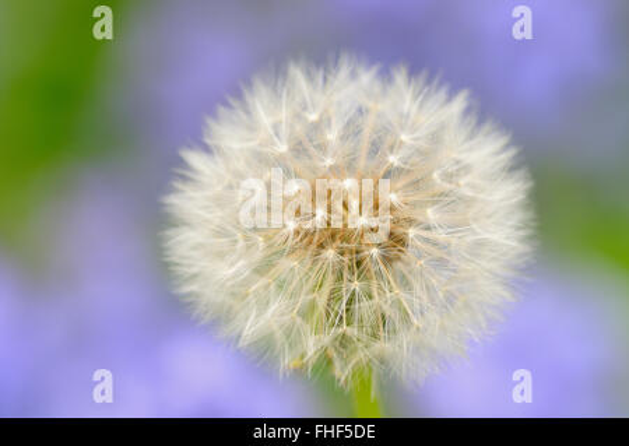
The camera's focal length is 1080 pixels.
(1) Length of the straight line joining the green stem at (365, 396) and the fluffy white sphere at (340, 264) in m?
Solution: 0.016 metres
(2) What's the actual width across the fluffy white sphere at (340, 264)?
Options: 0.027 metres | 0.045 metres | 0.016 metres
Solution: 0.045 metres
